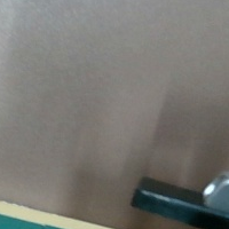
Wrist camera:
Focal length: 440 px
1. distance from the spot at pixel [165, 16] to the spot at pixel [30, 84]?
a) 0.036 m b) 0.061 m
b
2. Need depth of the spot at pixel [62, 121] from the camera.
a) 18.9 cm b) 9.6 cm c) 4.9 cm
a
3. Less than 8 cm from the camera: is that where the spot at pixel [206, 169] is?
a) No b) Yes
a
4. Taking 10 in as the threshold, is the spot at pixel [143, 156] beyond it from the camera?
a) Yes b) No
b
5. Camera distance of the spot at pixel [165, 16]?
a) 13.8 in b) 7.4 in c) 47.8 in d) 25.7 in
b
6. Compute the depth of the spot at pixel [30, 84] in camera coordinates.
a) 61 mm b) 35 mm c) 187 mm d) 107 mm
c
